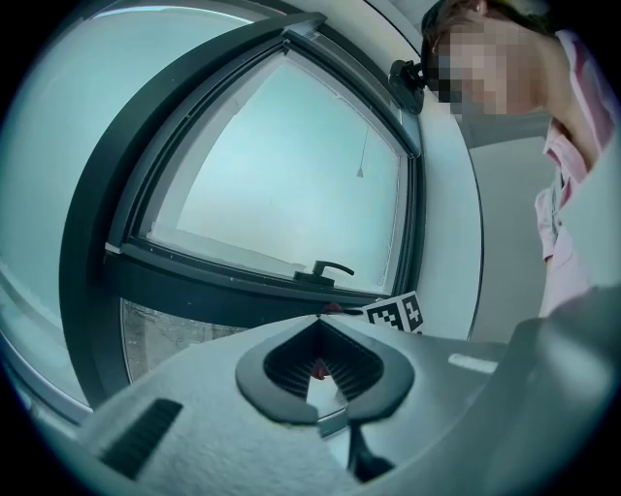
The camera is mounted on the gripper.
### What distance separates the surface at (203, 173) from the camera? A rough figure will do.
25 centimeters

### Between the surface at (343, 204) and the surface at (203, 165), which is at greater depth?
The surface at (343, 204)

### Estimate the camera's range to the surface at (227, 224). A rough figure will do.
29 centimeters

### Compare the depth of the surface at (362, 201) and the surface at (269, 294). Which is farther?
The surface at (362, 201)

